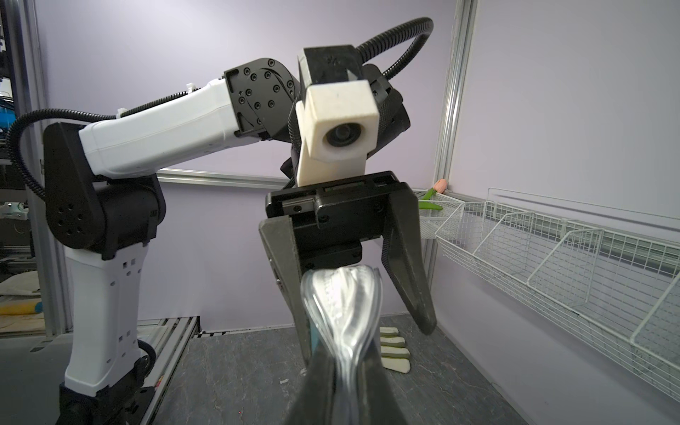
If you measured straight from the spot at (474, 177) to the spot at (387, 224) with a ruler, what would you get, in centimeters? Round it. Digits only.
60
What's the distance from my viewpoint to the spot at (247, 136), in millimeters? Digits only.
219
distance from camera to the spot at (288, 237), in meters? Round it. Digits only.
0.14
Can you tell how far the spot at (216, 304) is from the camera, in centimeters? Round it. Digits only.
70
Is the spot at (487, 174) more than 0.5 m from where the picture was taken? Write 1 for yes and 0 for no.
1
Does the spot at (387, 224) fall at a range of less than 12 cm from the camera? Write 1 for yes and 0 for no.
0
